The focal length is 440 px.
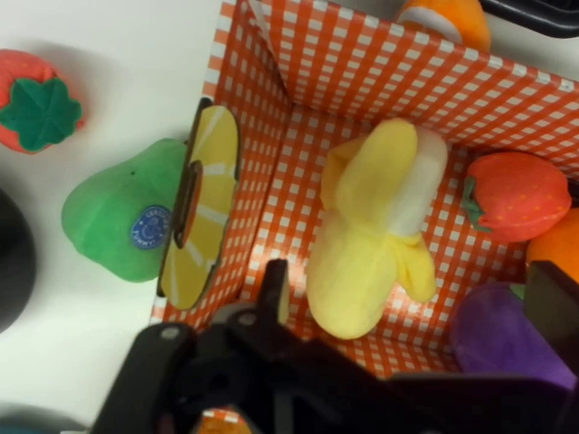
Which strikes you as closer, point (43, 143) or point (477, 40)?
point (477, 40)

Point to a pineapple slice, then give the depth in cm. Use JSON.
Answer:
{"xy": [205, 205], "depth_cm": 16.5}

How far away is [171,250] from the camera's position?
0.18m

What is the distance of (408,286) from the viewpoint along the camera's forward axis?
24.0cm

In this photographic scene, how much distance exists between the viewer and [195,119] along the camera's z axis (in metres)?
0.18

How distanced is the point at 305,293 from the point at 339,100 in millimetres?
121

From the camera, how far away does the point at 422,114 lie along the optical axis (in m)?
0.23

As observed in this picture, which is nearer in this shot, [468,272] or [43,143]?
[43,143]

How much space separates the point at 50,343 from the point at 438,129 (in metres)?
0.28

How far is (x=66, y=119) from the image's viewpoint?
25.8 cm

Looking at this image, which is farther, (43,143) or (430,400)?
(43,143)

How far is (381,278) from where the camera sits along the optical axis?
8.80 inches

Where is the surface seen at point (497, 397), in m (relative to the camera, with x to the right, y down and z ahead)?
(0.042, 0.037, 0.087)

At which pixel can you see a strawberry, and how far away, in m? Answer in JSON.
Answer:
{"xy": [517, 196], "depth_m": 0.223}

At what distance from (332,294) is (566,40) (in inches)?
8.53

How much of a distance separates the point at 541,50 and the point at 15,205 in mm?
341

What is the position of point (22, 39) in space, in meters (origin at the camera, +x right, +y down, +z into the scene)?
(-0.159, -0.106, 0.277)

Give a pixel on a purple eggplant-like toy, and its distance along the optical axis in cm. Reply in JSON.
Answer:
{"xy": [499, 338], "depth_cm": 22.7}

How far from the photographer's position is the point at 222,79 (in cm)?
18.2

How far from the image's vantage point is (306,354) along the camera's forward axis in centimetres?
9.4
